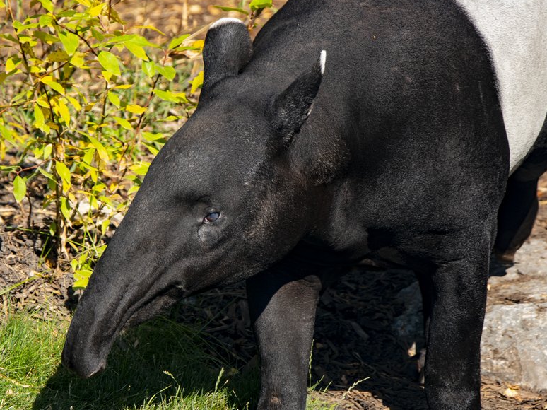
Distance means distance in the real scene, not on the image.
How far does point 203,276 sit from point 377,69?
3.59 ft

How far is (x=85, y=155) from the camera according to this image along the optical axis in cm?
853

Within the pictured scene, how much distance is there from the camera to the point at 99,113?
38.4ft

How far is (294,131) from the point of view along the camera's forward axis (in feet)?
20.4

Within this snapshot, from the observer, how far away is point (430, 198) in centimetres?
694

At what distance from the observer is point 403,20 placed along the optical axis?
23.3 feet

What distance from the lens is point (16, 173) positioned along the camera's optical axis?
9.13 meters

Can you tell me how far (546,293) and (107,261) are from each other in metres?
4.43

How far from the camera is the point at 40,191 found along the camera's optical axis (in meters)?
10.5

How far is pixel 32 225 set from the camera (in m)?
9.57

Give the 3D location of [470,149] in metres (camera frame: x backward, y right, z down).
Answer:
(-7.09, 0.76, -0.21)

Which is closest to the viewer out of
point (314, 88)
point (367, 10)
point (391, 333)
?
point (314, 88)

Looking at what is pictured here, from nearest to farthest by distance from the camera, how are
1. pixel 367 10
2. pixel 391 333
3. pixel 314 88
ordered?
pixel 314 88 → pixel 367 10 → pixel 391 333

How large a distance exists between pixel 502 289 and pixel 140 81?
10.0ft

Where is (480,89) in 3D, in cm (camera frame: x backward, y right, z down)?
(-731, 82, -46)

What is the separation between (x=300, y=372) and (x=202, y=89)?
1.47 m

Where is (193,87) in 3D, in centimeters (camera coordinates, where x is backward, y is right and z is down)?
(-832, -36, -53)

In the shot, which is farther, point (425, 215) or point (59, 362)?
point (59, 362)

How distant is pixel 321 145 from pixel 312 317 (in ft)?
5.04

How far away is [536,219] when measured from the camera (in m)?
11.9

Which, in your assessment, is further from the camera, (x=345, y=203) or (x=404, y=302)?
(x=404, y=302)

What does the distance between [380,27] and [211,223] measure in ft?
4.23

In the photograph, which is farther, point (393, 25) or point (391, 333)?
point (391, 333)
